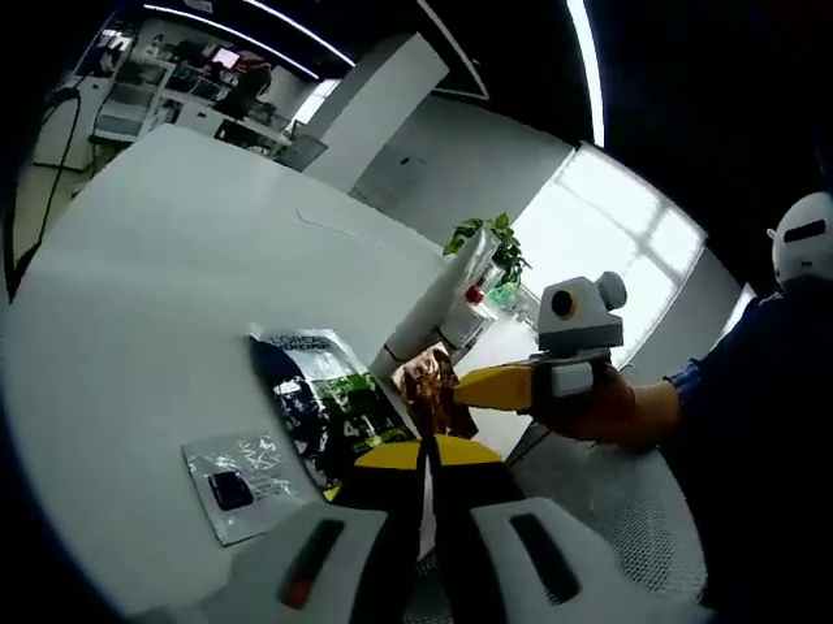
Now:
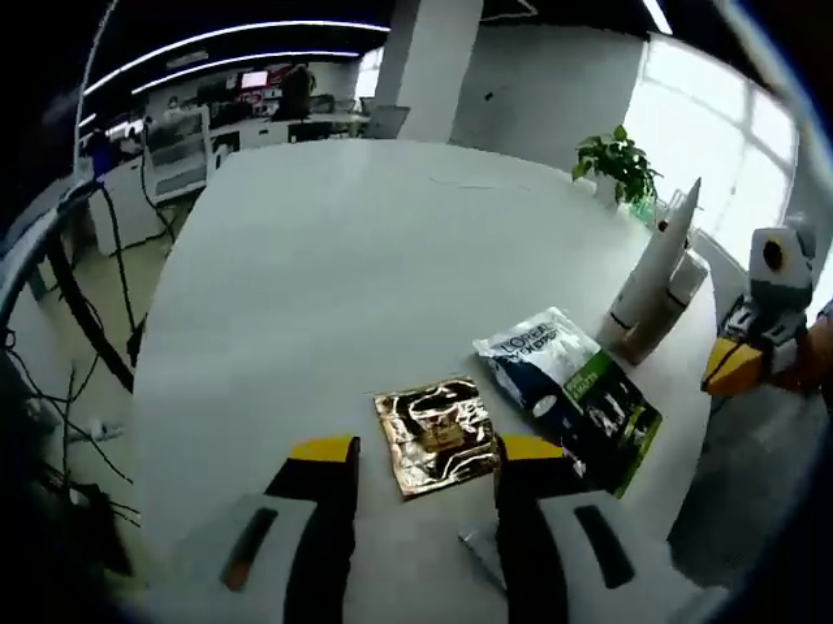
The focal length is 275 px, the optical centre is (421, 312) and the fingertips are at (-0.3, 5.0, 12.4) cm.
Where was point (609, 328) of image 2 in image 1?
[383, 359]
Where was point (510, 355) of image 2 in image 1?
[274, 345]
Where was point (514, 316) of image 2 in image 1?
[296, 324]
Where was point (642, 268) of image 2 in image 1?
[419, 305]
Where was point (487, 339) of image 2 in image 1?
[262, 329]
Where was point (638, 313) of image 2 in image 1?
[408, 347]
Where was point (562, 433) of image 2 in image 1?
[295, 413]
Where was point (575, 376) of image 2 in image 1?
[329, 380]
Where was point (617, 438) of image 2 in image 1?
[355, 441]
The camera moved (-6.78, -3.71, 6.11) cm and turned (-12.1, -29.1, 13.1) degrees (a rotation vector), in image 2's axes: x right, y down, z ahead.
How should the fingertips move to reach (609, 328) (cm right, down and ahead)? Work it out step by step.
Match in image 1: (383, 359)
Lens distortion: too large to triangulate
Depth by eye ~ 21.0 cm
Right of the camera ~ 17.4 cm
Down from the camera ~ 1.4 cm
From the fingertips = (right, down, depth) - fingertips = (17.4, 1.4, 21.0) - (-0.3, 5.0, 12.4) = (17.7, -3.6, 8.6) cm
If I closed now, would that point be between the fingertips? no
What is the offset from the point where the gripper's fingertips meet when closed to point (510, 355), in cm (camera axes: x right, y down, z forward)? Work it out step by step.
Match in image 1: (274, 345)
Lens distortion: too large to triangulate
Depth by eye ~ 18.9 cm
Right of the camera ~ 6.5 cm
Down from the camera ~ 3.1 cm
From the fingertips = (right, down, depth) - fingertips = (6.5, 3.1, 18.9) - (-0.3, 5.0, 12.4) = (6.8, -1.9, 6.5) cm
If I closed now, would that point be between the fingertips? no
